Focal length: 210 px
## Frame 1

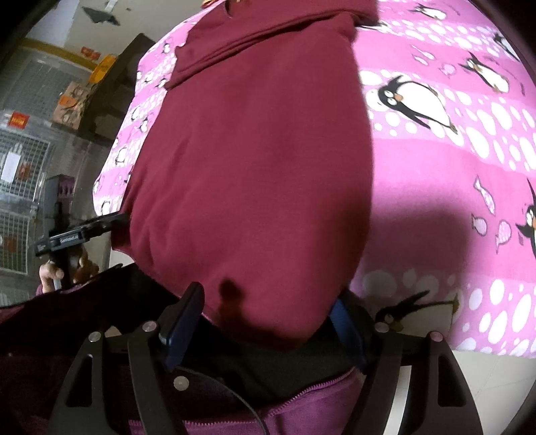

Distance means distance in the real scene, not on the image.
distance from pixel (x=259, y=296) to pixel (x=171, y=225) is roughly four inches
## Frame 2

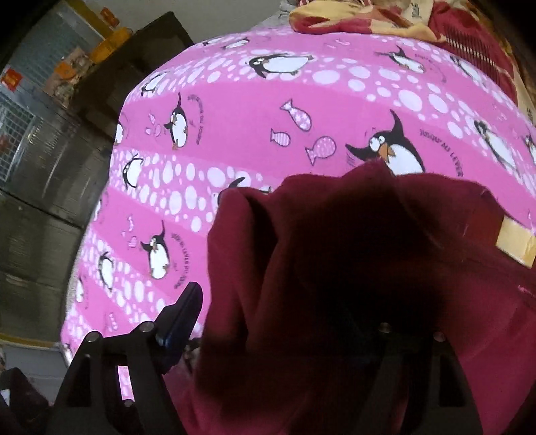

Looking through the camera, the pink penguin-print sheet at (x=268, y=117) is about five inches away.
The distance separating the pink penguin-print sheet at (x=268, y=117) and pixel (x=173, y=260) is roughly six inches.
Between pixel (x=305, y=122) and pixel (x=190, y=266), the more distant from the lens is pixel (x=190, y=266).
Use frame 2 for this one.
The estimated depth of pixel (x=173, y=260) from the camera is seven inches.
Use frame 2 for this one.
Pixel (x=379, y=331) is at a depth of three inches.
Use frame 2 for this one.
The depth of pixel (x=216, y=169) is six inches.
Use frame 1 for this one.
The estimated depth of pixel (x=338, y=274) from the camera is four inches.
